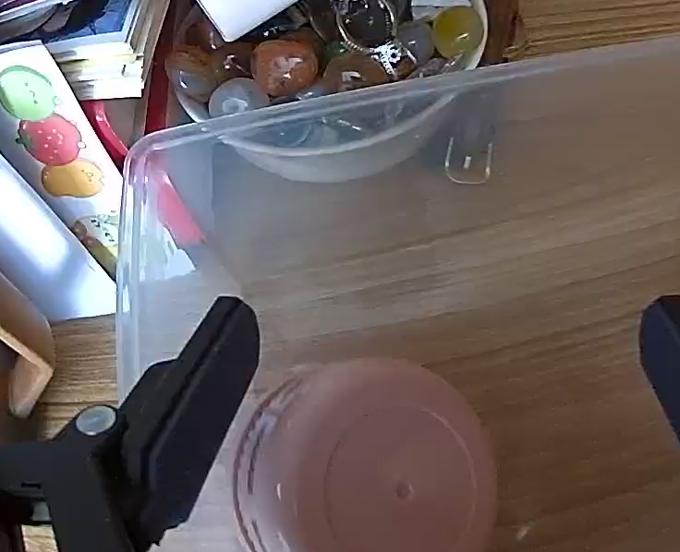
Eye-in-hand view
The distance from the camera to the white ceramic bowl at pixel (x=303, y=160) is 163 mm.
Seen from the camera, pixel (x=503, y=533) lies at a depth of 150 mm.
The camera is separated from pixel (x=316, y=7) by 153 mm.
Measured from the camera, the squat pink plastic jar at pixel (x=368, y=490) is 113 mm away.
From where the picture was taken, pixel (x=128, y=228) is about 125 mm away.
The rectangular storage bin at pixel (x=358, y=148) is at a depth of 154 mm.
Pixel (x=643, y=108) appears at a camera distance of 147 mm.
